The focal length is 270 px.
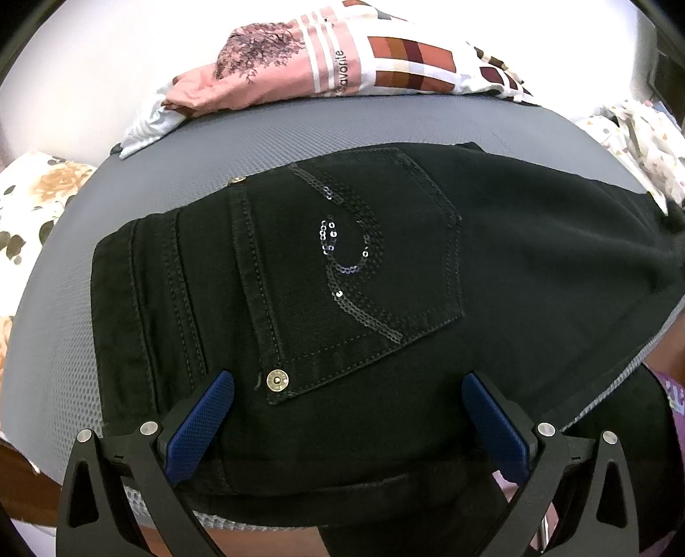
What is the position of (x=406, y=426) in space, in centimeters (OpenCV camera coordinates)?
(2.5, 5.8, 9.3)

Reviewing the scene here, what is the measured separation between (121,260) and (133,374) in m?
0.061

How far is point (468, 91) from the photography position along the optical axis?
1.317ft

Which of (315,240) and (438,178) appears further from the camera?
(438,178)

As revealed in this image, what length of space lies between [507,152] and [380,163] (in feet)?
0.793

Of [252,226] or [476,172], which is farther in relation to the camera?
[476,172]

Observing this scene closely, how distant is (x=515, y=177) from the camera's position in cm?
15.5

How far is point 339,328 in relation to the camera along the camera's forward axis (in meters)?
0.109

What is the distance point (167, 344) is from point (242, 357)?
0.038 metres

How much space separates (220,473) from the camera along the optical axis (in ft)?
0.257

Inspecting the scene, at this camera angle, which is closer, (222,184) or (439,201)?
(439,201)

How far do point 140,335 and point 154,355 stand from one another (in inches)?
0.50

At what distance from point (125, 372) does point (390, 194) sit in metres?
0.160

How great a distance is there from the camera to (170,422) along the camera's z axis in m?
0.063

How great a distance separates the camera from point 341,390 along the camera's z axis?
99mm

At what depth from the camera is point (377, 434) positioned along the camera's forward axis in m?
0.092

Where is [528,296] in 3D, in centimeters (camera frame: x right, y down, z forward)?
(10.3, 0.9, 12.4)

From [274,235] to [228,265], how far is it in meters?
0.025

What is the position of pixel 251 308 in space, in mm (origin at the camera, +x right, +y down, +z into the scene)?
(-38, 12, 109)

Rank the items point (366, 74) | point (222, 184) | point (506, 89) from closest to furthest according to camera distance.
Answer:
1. point (222, 184)
2. point (366, 74)
3. point (506, 89)

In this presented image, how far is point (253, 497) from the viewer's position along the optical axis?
0.251 ft

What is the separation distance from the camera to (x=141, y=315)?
0.102 m

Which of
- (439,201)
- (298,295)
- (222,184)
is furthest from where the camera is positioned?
(222,184)
